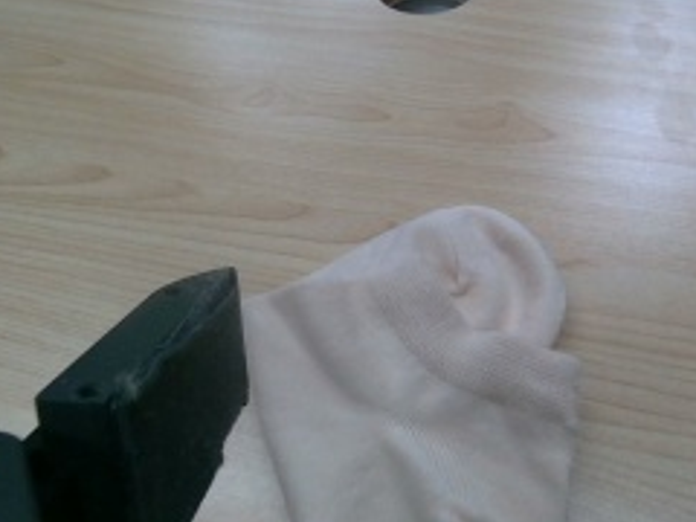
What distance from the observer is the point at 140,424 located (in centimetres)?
6.9

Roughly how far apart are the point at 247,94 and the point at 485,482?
19.7cm

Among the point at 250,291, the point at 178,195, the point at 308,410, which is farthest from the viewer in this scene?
the point at 178,195

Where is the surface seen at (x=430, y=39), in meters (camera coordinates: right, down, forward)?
(0.039, -0.104, 0.295)

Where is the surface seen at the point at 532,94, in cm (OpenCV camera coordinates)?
(7.8, -7.1, 26.1)

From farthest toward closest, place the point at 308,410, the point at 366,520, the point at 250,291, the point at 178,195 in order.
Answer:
the point at 178,195 → the point at 250,291 → the point at 308,410 → the point at 366,520

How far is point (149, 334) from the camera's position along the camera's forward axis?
0.260 ft

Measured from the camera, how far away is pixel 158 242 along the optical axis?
23.3cm

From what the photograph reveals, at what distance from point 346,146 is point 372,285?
0.237ft

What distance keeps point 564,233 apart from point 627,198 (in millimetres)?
30

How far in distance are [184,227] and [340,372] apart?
8.6cm

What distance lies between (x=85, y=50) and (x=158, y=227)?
134 millimetres

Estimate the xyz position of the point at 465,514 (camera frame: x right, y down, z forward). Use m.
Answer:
(0.030, 0.064, 0.155)

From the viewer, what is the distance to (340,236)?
0.224 meters

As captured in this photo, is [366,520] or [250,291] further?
[250,291]

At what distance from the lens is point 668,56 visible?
26.6 centimetres

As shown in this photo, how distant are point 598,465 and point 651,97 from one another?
165 millimetres

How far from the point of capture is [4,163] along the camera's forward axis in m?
0.272

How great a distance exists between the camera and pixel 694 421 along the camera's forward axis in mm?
162

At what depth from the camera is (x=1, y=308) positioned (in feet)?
0.732

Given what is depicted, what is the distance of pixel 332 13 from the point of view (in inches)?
12.59
